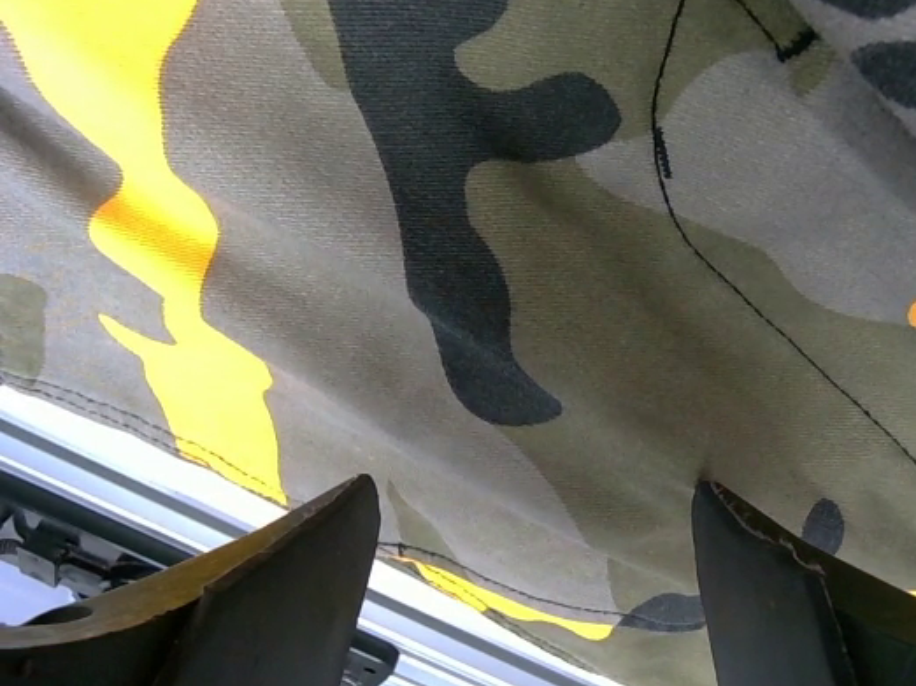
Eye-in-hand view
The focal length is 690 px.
From the lens, the cloth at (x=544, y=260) is about 13 cm away.
